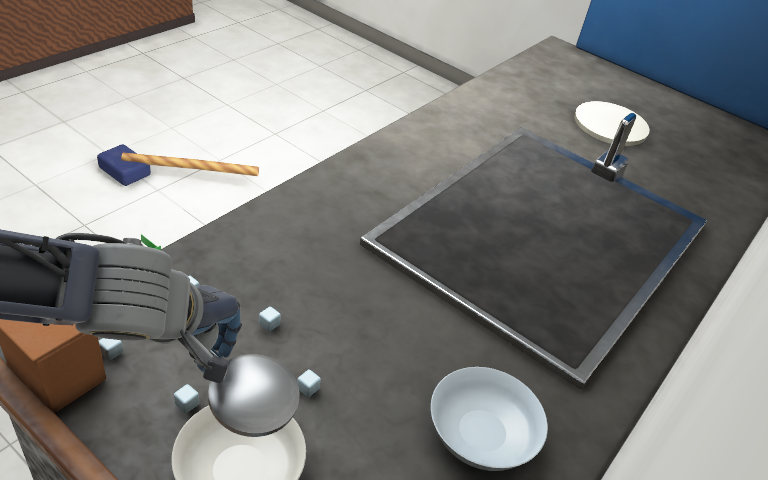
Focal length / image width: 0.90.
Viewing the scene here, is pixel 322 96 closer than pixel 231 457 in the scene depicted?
No

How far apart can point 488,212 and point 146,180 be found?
69.10 inches

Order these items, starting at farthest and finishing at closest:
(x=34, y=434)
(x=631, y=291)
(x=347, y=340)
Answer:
1. (x=631, y=291)
2. (x=347, y=340)
3. (x=34, y=434)

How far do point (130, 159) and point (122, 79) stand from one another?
30.81 inches

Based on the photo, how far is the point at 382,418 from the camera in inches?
42.37

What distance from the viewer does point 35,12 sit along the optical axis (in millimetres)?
3125

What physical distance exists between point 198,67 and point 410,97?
1086mm

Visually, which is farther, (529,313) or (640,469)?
(529,313)

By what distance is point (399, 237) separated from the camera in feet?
4.492

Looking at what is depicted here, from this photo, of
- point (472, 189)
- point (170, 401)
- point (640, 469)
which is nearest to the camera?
point (640, 469)

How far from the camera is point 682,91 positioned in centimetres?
207.9

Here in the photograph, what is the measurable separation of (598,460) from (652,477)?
1059 millimetres

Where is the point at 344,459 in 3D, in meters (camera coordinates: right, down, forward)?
(-0.058, 0.322, 1.014)

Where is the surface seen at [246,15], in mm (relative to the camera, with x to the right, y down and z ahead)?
(-801, -1307, 4019)

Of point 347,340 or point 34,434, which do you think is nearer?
point 34,434

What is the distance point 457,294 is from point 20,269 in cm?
86.0

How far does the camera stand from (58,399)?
39.24 inches

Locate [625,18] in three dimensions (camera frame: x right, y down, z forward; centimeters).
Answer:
(73.1, -67.0, 208.8)

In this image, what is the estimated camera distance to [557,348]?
1.202 meters

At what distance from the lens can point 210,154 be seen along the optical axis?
2.952m

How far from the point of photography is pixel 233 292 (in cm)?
123.3

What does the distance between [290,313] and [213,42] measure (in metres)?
2.872

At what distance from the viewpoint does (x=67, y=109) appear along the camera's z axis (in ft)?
10.041
